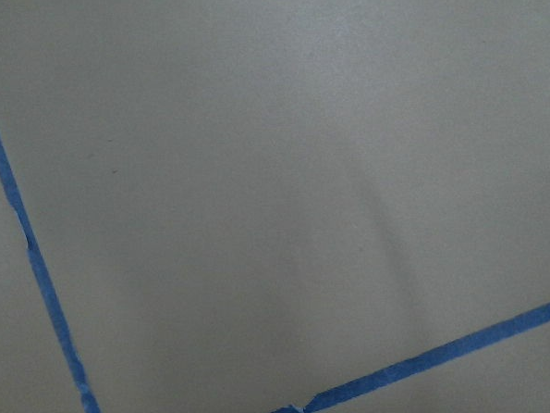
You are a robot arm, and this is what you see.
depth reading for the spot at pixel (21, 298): 0.30 metres
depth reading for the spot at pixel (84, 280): 0.29 metres
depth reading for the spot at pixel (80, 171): 0.30 metres
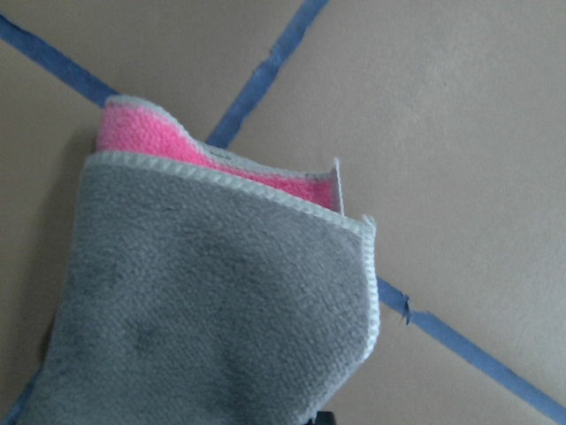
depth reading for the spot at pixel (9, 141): 0.17 metres
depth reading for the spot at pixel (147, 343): 0.17 metres
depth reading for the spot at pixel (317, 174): 0.20 metres
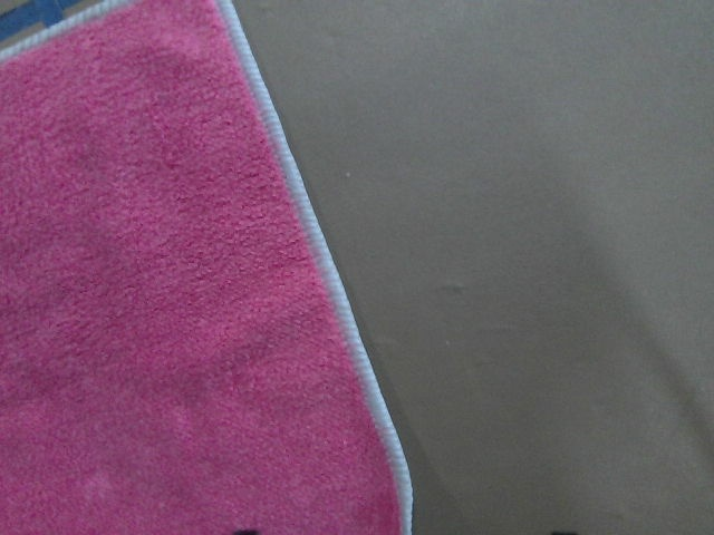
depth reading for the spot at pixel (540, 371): 0.18 metres
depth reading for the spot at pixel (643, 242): 0.18 metres
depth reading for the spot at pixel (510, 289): 0.18 metres
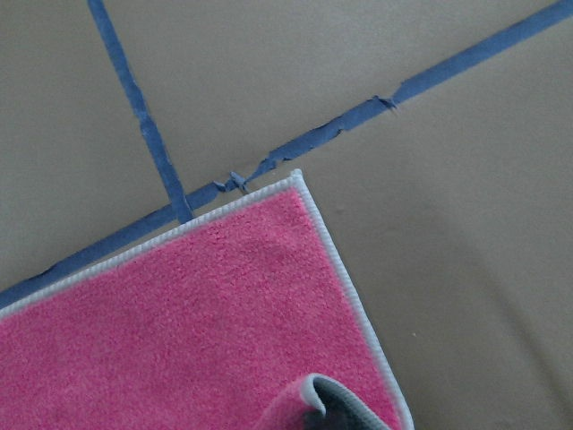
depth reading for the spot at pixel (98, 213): 0.25 metres
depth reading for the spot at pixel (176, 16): 0.26 metres
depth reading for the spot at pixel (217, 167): 0.24 metres
